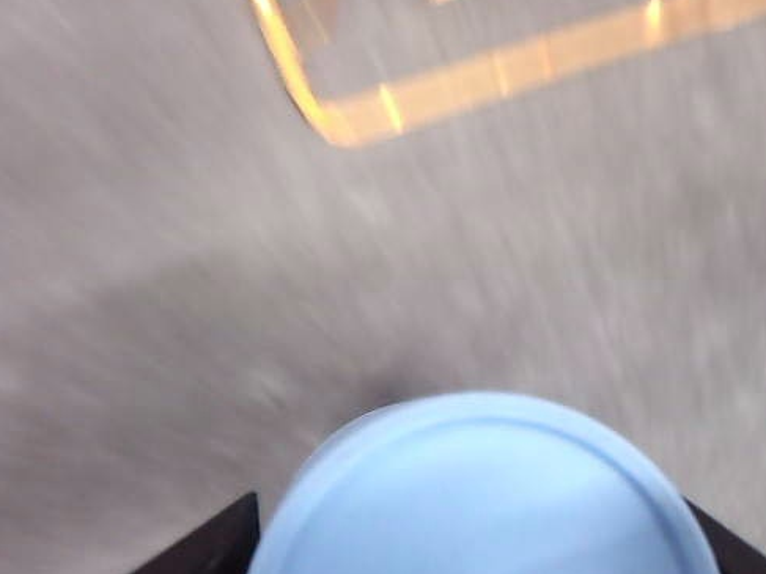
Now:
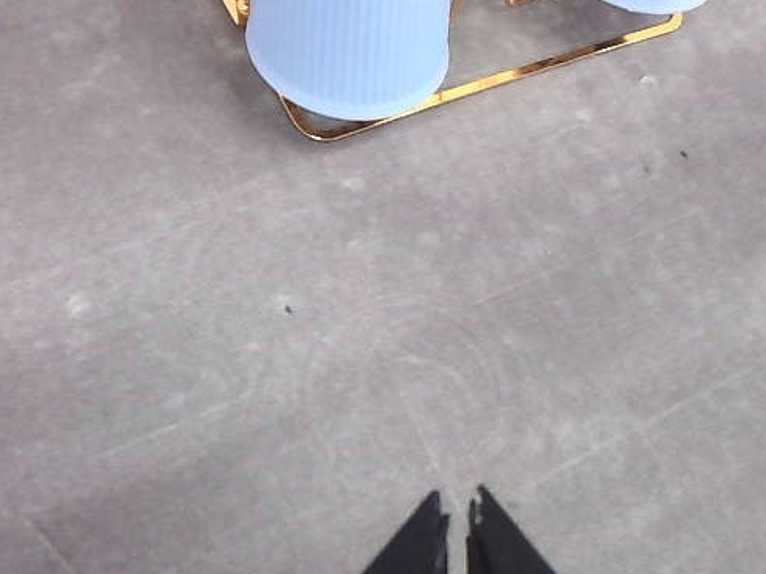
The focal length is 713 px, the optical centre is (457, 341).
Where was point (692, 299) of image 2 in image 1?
out of view
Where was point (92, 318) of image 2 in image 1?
[14, 396]
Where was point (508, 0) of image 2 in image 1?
out of view
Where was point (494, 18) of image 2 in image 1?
out of view
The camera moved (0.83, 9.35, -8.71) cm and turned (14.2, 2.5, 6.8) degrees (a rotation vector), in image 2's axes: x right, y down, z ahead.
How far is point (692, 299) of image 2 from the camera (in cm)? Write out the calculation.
Same point in image 1: out of view, so can't triangulate
Estimated depth ≈ 33.8 cm
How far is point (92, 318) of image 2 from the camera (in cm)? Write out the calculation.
Same point in image 1: (14, 396)
Lens distortion: small
Without the rotation = (14, 396) rotated by (-14.2, -2.5, -6.8) degrees = (-39, 646)
Parallax in y = 646 − 318 = 328 px
Pixels from centre = 646 − 341 = 305 px
Depth = (focal length × move down − pixels from centre × move ahead) ÷ parallax = (713 × 9.35 − 305 × (-8.71)) ÷ 328 = (6666.55 − (-2656.55)) ÷ 328 = 9323.1 ÷ 328 = 28.4 cm
